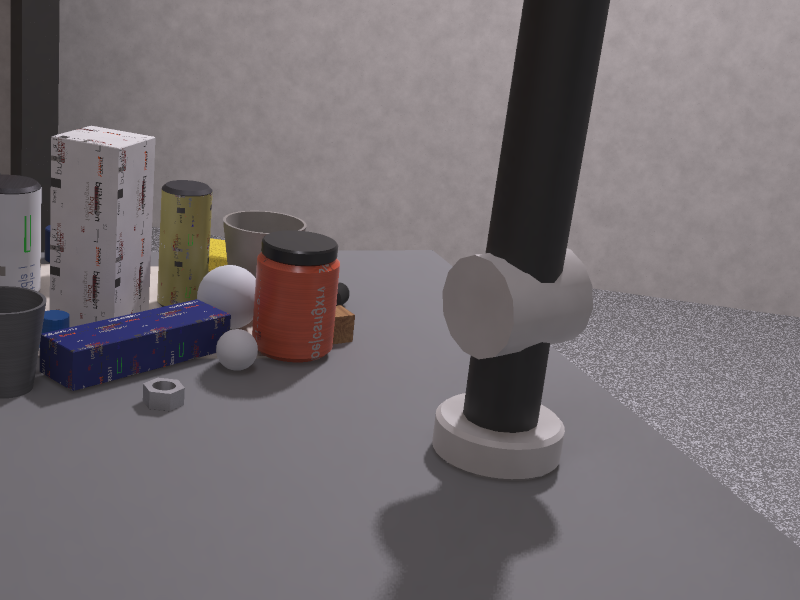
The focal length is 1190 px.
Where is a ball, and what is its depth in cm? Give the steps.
Location: (236, 349)
Edges: (219, 358), (255, 340)
Size in the image = sqrt((255 - 219)^2 + (358 - 340)^2) = 40 px
Actual size ≈ 3.8 cm
Depth = focal length * actual size / size in the image = 1190 * 3.8 / 40 = 113.0 cm
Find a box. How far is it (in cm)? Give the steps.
Location: (131, 343)
Edges: (40, 366), (229, 323)
Size in the image = sqrt((229 - 40)^2 + (366 - 323)^2) = 194 px
Actual size ≈ 18.8 cm
Depth = focal length * actual size / size in the image = 1190 * 18.8 / 194 = 115.3 cm
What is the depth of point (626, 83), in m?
4.034
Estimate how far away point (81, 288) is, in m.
1.164
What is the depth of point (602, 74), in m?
4.035
